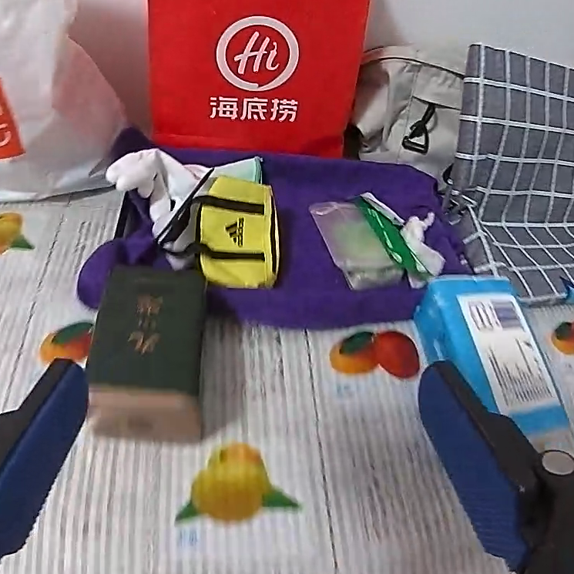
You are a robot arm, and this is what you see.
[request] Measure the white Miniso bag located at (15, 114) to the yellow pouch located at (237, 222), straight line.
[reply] 23.6 cm.
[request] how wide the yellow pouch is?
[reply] 7.6 cm.
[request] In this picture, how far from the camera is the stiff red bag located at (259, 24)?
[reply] 44.5 cm.
